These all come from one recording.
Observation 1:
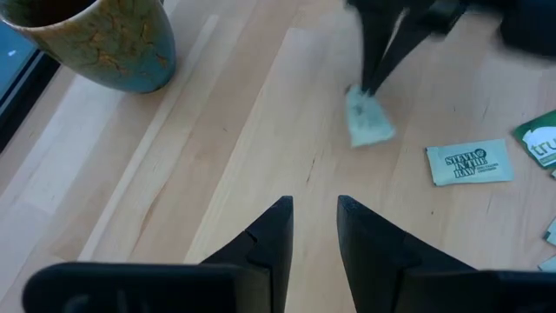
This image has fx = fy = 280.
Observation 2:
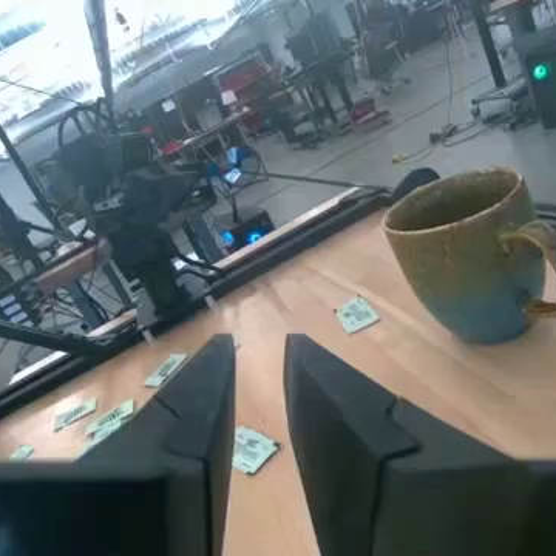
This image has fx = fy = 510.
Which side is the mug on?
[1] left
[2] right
[2] right
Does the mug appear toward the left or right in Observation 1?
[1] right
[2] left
[2] left
